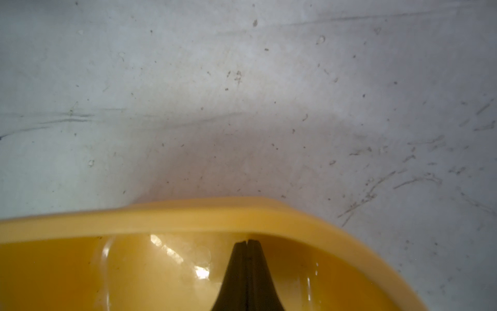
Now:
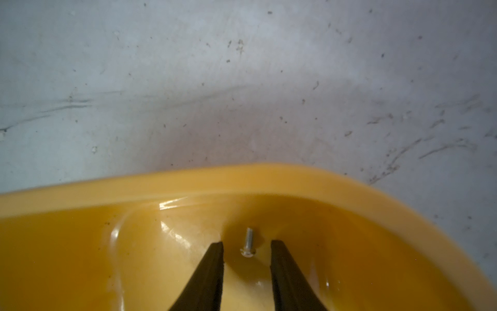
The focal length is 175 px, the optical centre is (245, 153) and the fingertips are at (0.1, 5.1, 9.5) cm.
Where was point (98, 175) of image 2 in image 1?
[92, 190]
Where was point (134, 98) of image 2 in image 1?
[135, 116]
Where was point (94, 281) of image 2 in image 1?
[82, 295]
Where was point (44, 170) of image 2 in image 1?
[37, 180]
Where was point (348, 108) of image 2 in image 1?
[333, 140]
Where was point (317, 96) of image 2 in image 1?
[306, 127]
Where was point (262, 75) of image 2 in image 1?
[257, 104]
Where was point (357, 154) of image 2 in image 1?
[340, 182]
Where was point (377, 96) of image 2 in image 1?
[358, 131]
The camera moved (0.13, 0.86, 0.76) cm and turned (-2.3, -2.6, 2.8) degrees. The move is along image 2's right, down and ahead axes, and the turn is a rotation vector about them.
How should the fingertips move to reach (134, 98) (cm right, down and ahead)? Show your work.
In image 1: (135, 116)
Lens distortion: small
With the camera's turn undone = (135, 116) rotated by (2.3, 2.6, -2.8) degrees = (143, 115)
Shift in y = 115 - 98 = 17 px
Pixels from centre = 115 - 153 = -38 px
Depth = (focal length · move down - pixels from centre · move ahead) / shift = (175 · 0.86 - (-38) · 0.76) / 17 = (150.5 - (-28.88)) / 17 = 179.38 / 17 = 10.6 cm
Right of the camera ≈ -6.8 cm
Down from the camera ≈ -3.1 cm
Offset = (right, down, depth) - fingertips = (-6.8, -3.1, 10.6) - (0.1, 5.1, 9.5) = (-6.9, -8.2, 1.1) cm
Is that point where the fingertips would close? no
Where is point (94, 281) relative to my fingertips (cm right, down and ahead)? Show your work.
In image 1: (82, 295)
Lens distortion: small
With the camera's turn undone = (82, 295) rotated by (2.3, 2.6, -2.8) degrees = (107, 286)
Shift in x = 107 - 94 = 13 px
Pixels from centre = 107 - 245 = -138 px
Depth = (focal length · move right - pixels from centre · move ahead) / shift = (175 · 0.13 - (-138) · 0.76) / 13 = (22.75 - (-104.88)) / 13 = 127.63 / 13 = 9.8 cm
Right of the camera ≈ -8.5 cm
Down from the camera ≈ 6.8 cm
Offset = (right, down, depth) - fingertips = (-8.5, 6.8, 9.8) - (0.1, 5.1, 9.5) = (-8.6, 1.7, 0.3) cm
Is that point where the fingertips would close? no
